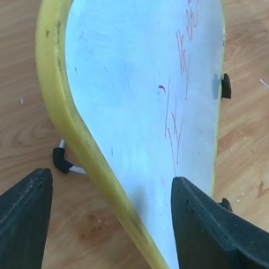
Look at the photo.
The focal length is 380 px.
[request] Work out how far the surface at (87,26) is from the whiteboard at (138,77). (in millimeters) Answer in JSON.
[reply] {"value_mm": 49}
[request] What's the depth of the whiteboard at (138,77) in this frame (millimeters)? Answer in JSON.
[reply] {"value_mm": 150}
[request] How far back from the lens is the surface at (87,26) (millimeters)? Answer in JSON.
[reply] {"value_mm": 104}
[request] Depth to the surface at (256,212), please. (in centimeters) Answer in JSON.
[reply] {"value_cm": 39.7}
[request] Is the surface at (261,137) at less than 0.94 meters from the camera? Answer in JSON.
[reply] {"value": true}
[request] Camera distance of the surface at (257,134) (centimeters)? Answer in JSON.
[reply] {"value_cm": 45.6}
